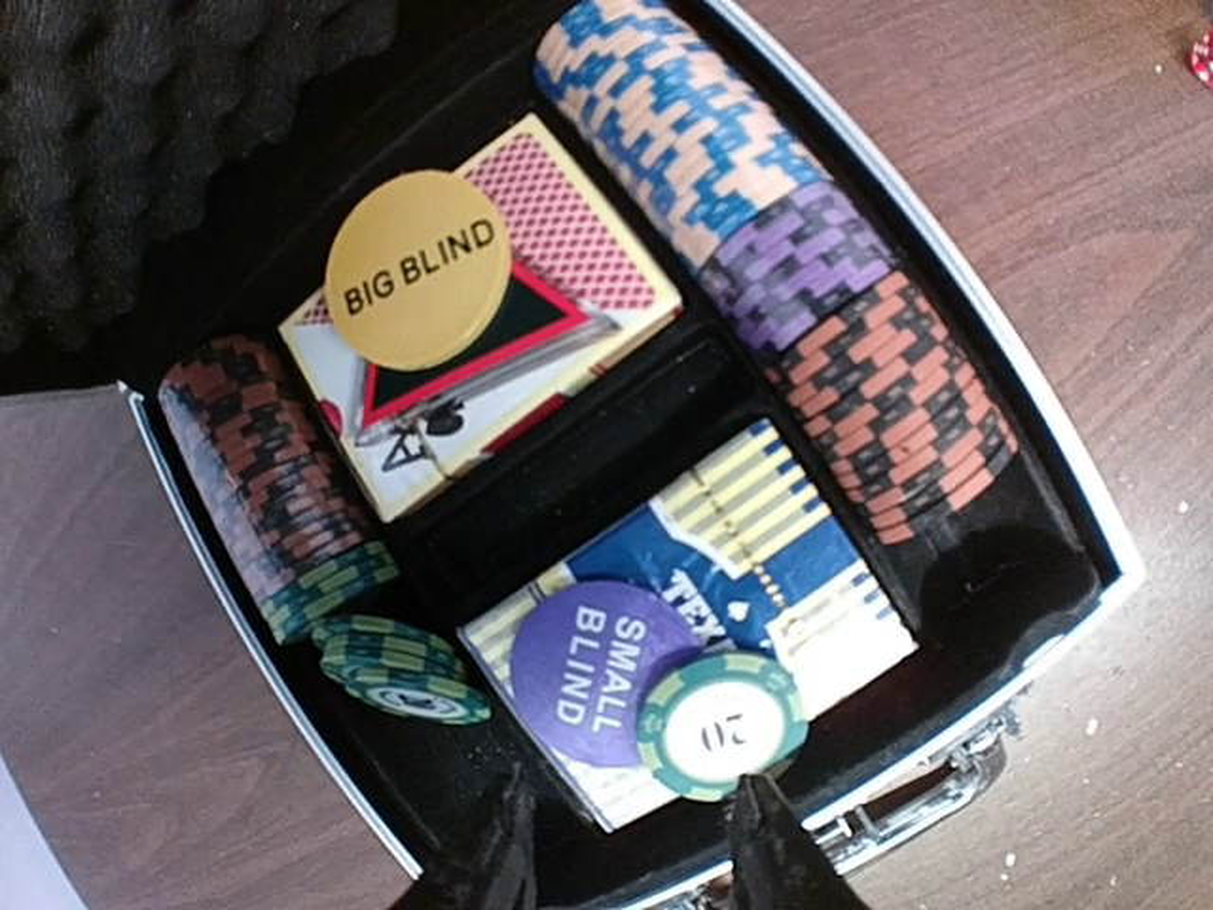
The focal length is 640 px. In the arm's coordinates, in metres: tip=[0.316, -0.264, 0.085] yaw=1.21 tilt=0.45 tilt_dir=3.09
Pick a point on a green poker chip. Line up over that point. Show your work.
Green poker chip: pixel (723, 719)
Spot straight below the gripper: (657, 712)
Offset right in the image ≈ 0.015 m
Offset up in the image ≈ -0.002 m
Image right, in the arm's axes = (cos(yaw), sin(yaw)) = (cos(1.21), sin(1.21)) = (0.353, 0.936)
Image up, in the arm's axes = (-sin(yaw), cos(yaw)) = (-0.936, 0.353)
Move = offset right * image right + offset up * image up = 0.015 * (0.353, 0.936) + (-0.002) * (-0.936, 0.353) = (0.007, 0.013) m
New position = tip + move = (0.316, -0.264) + (0.007, 0.013) = (0.323, -0.251) m
Distance to move = sqrt(0.007^2 + 0.013^2) = 0.015 m
Lined up to begin with (within 0.02 m)? 0.015 < 0.02, so yes
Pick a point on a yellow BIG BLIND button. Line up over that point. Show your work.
Yellow BIG BLIND button: pixel (419, 256)
Spot straight below the gripper: (657, 712)
Offset right in the image ≈ -0.053 m
Offset up in the image ≈ 0.102 m
Image right, in the arm's axes = (cos(yaw), sin(yaw)) = (cos(1.21), sin(1.21)) = (0.353, 0.936)
Image up, in the arm's axes = (-sin(yaw), cos(yaw)) = (-0.936, 0.353)
Move = offset right * image right + offset up * image up = -0.053 * (0.353, 0.936) + 0.102 * (-0.936, 0.353) = (-0.114, -0.014) m
New position = tip + move = (0.316, -0.264) + (-0.114, -0.014) = (0.202, -0.278) m
Distance to move = sqrt((-0.114)^2 + (-0.014)^2) = 0.115 m
Lined up to begin with (within 0.02 m)? 0.115 >= 0.02, so no
